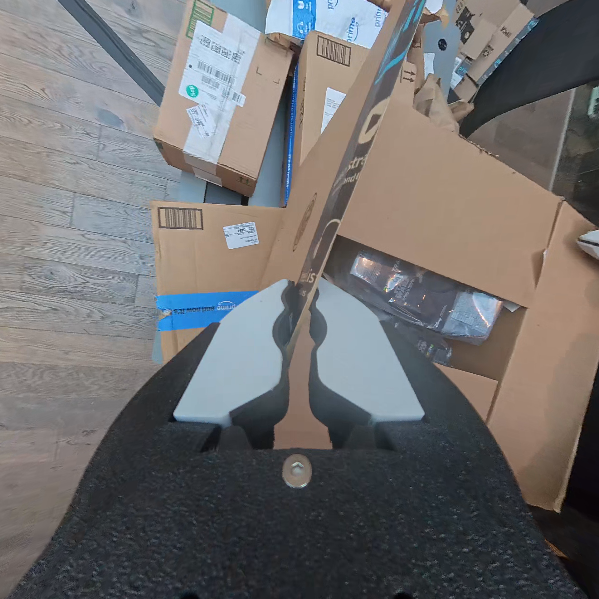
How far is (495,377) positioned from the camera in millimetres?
393

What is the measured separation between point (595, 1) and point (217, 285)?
157.9cm

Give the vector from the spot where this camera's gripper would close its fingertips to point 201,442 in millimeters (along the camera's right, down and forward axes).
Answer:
(-22, 43, -86)

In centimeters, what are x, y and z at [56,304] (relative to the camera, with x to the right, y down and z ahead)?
(-115.5, 2.3, 119.3)

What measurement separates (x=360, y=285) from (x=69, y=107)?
5.276 ft

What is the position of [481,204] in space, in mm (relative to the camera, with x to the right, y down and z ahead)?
(243, -127, 335)

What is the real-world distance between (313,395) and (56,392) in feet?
5.617

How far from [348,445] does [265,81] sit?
0.726 m

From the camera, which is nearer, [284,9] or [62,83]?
[284,9]

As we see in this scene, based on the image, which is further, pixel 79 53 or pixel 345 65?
pixel 79 53

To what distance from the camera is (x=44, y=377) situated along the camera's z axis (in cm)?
120.8

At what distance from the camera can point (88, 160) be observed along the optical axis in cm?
117.3

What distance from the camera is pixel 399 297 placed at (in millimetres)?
356

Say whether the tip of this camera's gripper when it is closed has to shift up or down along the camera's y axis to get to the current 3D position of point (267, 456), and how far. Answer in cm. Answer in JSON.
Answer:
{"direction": "down", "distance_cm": 4.2}

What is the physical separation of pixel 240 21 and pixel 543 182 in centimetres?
251.0

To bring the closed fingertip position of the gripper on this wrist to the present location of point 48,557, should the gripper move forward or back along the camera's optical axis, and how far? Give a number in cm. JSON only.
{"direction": "back", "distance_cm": 10.2}

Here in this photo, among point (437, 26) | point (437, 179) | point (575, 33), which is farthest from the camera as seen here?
point (575, 33)

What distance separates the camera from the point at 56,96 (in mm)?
1115

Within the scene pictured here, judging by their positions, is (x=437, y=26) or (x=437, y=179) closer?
(x=437, y=179)

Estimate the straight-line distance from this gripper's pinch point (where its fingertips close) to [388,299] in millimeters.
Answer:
243

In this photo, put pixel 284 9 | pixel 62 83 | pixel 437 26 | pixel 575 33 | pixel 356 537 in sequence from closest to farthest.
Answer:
pixel 356 537
pixel 284 9
pixel 437 26
pixel 575 33
pixel 62 83

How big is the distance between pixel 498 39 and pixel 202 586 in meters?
1.716

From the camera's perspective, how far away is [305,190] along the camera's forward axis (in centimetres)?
34.1

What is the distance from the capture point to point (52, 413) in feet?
4.036

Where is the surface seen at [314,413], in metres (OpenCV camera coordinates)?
(0.005, 0.035, 0.076)

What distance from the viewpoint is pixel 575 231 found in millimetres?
389

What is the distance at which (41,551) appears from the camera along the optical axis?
128.0cm
